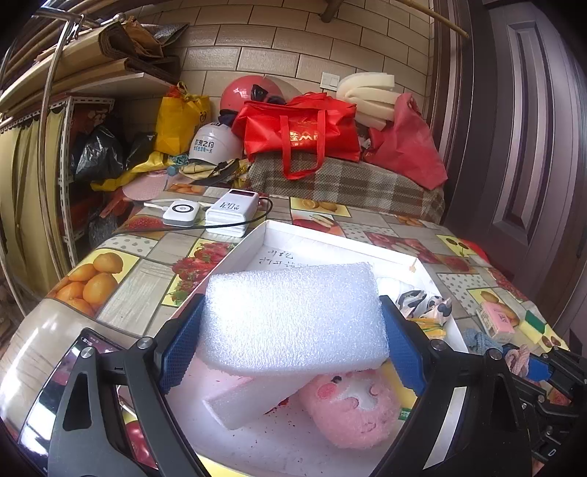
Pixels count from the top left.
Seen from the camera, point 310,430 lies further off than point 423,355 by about 52 mm.
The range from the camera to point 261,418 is 118 mm.
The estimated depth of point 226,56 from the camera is 751 mm.
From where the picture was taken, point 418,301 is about 201 mm away.
